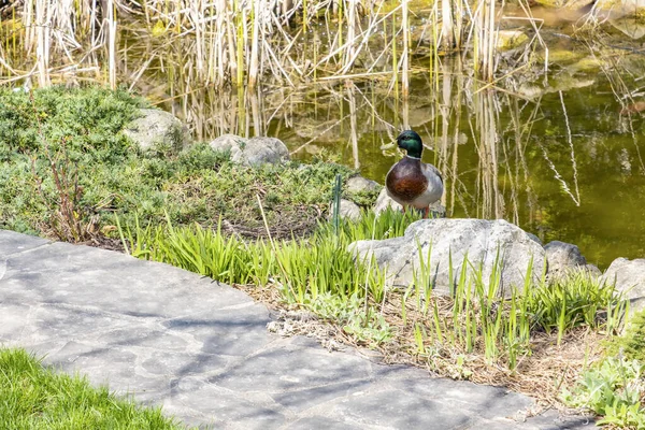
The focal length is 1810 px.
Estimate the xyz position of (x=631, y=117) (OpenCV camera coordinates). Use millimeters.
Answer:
(3298, -1038, 19281)

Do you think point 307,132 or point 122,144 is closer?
point 122,144

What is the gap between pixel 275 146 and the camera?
1550 cm

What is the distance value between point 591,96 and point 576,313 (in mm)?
13138

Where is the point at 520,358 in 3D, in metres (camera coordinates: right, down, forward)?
(0.81, 0.58, 7.34)

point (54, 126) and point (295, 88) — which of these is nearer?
point (54, 126)

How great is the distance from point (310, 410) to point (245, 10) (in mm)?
13148

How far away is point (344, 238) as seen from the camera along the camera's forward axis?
9.97 meters

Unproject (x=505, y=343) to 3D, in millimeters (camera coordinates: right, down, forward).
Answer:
(759, 532, 7480)

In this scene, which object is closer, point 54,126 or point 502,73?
point 54,126

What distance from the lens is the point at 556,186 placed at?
52.0ft

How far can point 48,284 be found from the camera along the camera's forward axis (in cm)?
856

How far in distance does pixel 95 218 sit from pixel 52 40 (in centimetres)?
1197

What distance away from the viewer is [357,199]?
13719 millimetres

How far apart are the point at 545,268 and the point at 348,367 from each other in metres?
1.93

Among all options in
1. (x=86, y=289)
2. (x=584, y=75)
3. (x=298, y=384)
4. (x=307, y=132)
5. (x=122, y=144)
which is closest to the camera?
(x=298, y=384)

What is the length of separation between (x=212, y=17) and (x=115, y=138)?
5.85m

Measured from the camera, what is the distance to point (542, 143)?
17984mm

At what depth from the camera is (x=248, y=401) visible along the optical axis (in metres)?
6.60

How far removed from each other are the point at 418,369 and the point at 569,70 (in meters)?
16.6

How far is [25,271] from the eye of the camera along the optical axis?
8.87 meters

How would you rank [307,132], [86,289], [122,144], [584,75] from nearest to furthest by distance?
[86,289] < [122,144] < [307,132] < [584,75]

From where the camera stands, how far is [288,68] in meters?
23.0
